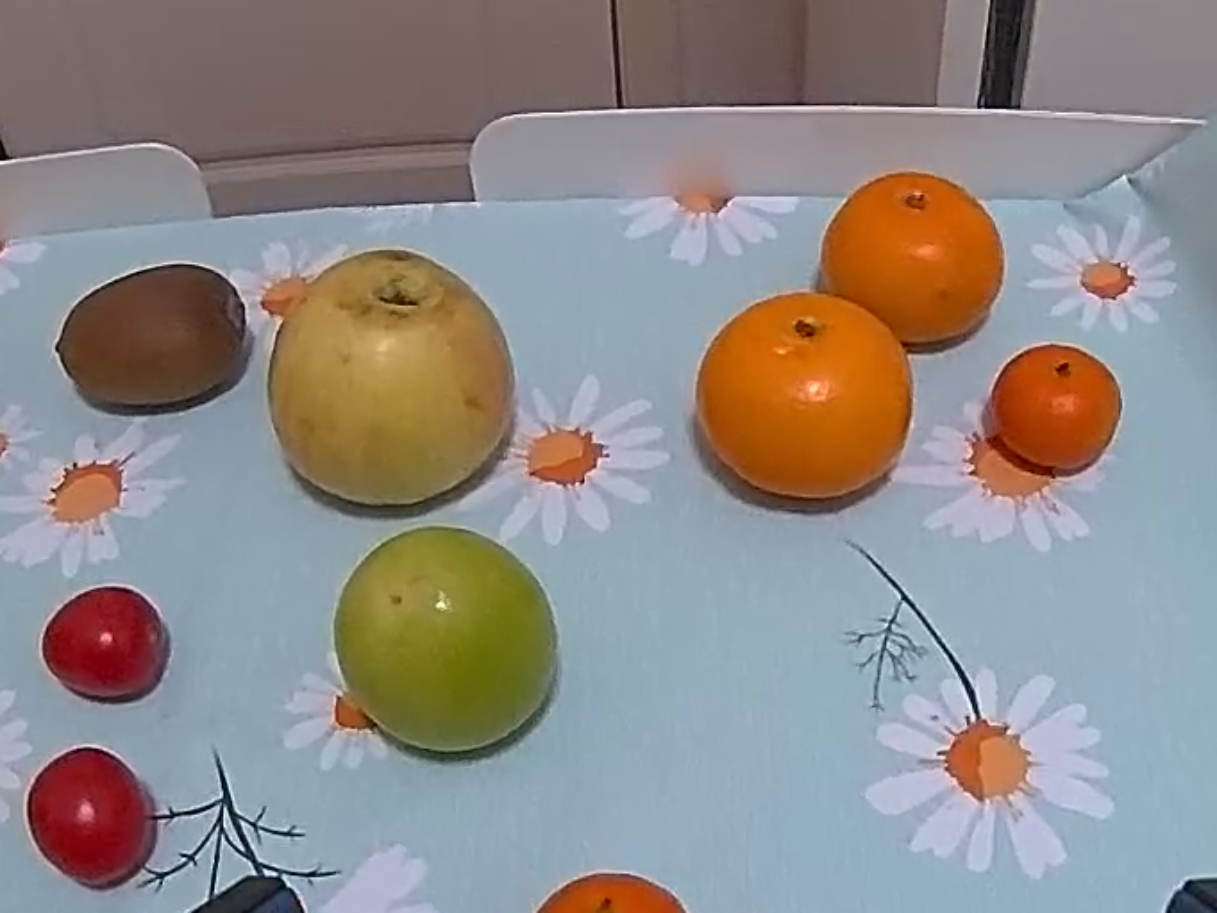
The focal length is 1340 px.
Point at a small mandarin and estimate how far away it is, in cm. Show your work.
Position in the image: (1057, 408)
Opposite edges: (1034, 472), (1073, 347)
Apparent span = sqrt((1073 - 1034)^2 + (472 - 347)^2) = 131 px
Real span: about 3.9 cm
Depth = focal length * real span / apparent span = 1340 * 3.9 / 131 = 39.9 cm
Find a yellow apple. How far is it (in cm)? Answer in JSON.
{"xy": [390, 376], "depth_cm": 34.7}
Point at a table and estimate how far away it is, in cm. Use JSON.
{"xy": [1065, 622], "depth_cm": 35.8}
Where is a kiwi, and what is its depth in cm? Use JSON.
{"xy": [154, 340], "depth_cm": 39.6}
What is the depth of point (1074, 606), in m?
0.361
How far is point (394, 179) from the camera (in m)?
1.485
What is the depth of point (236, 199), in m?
1.492
